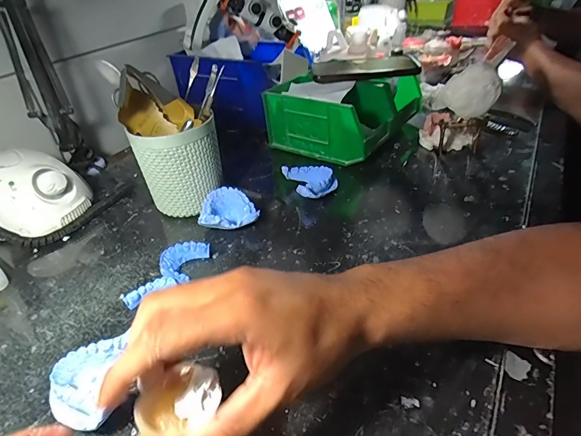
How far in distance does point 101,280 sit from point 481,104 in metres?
0.464

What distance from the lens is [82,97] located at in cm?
60.1

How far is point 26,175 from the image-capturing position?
0.433m

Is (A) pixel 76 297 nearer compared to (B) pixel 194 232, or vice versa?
(A) pixel 76 297

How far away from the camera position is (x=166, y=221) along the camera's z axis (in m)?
0.457

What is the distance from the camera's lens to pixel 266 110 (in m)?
0.567

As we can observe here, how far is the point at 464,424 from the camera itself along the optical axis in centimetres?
24.8

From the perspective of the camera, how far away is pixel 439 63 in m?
0.769

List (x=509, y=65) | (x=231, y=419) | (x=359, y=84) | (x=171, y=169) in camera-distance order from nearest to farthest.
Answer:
(x=231, y=419) → (x=171, y=169) → (x=359, y=84) → (x=509, y=65)

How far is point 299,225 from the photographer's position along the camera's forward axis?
1.414 feet

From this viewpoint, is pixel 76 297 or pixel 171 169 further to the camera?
pixel 171 169

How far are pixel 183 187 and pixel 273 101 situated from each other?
0.202 meters

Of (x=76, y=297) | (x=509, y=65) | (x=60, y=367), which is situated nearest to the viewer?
(x=60, y=367)

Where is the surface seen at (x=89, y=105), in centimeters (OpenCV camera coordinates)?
(-32.3, -18.1, 61.2)

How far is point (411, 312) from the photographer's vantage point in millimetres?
233

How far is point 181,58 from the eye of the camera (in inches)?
25.47

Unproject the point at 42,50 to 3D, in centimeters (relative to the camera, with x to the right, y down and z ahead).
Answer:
(-29.7, -20.1, 45.4)

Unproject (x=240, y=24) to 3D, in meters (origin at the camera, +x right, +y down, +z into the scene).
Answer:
(-0.087, -0.335, 0.657)

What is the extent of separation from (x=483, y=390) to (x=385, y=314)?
4.13 inches

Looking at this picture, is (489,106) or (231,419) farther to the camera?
(489,106)

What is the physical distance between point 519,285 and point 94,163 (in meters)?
0.572

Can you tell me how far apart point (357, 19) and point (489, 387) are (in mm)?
1086

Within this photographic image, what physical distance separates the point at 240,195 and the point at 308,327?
26.3 cm
